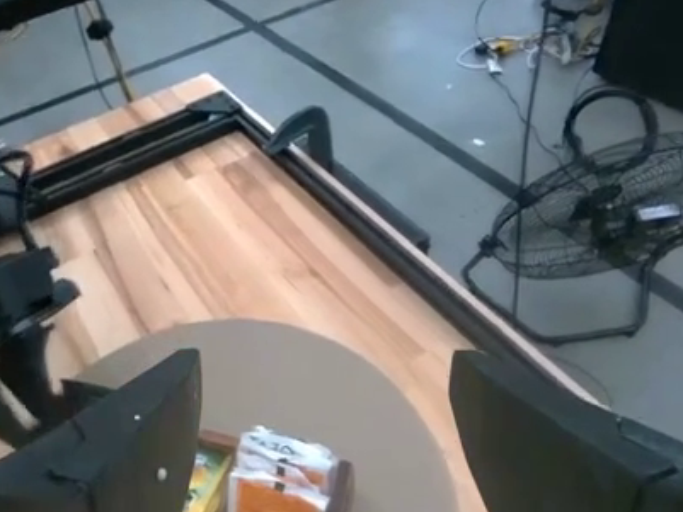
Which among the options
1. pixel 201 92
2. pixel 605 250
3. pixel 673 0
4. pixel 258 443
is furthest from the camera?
pixel 673 0

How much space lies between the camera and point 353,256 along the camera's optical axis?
0.59m

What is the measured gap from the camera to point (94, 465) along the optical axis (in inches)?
2.27

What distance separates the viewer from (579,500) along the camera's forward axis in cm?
7.2

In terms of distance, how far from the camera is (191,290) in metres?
0.57

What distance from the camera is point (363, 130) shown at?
2264 millimetres

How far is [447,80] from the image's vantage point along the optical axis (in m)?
2.48

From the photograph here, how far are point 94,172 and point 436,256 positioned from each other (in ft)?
4.04

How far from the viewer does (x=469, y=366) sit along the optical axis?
10.1 cm

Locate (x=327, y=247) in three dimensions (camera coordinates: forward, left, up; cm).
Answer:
(60.4, 1.7, 0.9)

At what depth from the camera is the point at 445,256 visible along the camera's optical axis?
5.764ft

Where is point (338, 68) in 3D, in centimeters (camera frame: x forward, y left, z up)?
(261.4, 2.4, 86.8)

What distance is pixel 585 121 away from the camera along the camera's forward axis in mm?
2176

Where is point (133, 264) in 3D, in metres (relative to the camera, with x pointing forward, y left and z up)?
(0.596, 0.233, -0.009)

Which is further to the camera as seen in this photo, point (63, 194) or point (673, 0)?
point (673, 0)

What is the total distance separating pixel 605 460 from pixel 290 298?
19.52 inches

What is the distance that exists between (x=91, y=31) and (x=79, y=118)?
1.25 metres

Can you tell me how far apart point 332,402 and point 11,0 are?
2.733ft

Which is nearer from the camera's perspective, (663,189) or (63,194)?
(63,194)

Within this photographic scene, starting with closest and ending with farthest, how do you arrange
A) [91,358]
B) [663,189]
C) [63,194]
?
1. [91,358]
2. [63,194]
3. [663,189]

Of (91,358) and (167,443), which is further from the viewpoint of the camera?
(91,358)

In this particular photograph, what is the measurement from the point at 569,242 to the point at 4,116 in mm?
2393
